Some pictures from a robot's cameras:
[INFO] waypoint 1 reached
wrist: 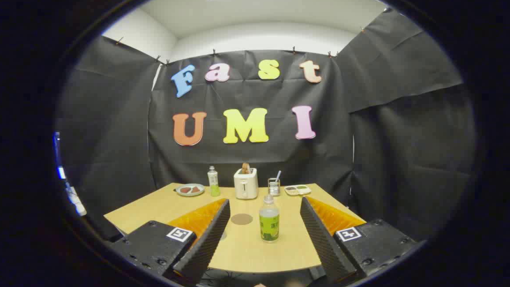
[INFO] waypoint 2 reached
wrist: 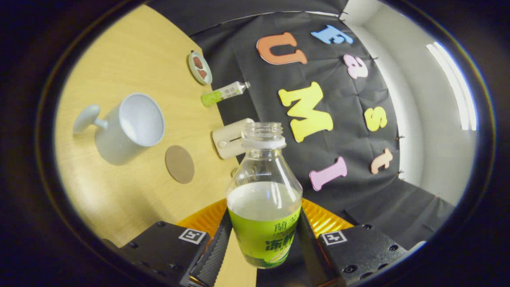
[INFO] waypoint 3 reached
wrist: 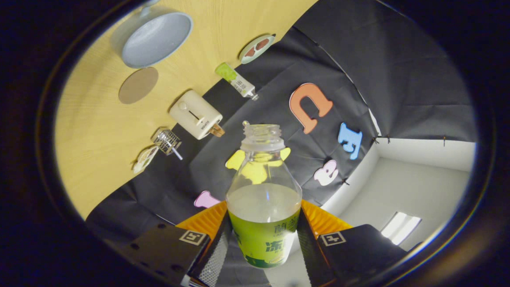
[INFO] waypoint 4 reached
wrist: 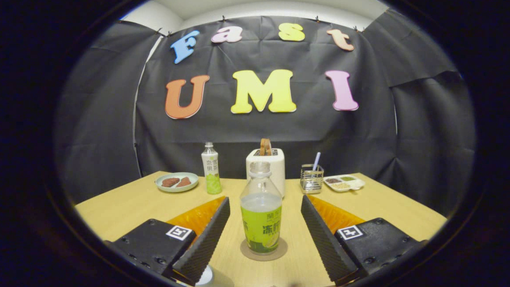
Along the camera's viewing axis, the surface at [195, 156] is 74.1 cm out.
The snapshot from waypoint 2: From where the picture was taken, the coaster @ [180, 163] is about 33.9 cm away.
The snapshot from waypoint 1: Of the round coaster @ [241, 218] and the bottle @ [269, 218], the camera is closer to the bottle.
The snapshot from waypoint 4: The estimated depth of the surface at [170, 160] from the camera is 75.4 cm.
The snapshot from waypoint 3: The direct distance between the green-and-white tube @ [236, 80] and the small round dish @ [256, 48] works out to 26.3 cm.
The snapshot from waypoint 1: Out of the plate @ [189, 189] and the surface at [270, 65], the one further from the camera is the surface at [270, 65].
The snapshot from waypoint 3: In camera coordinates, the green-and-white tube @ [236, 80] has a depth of 50.7 cm.
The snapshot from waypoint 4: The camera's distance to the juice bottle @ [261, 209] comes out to 17.0 cm.
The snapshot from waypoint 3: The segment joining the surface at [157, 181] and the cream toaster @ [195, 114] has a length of 65.4 cm.
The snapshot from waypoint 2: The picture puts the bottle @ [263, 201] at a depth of 9.1 cm.
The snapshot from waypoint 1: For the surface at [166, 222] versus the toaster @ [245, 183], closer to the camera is the surface at [166, 222].
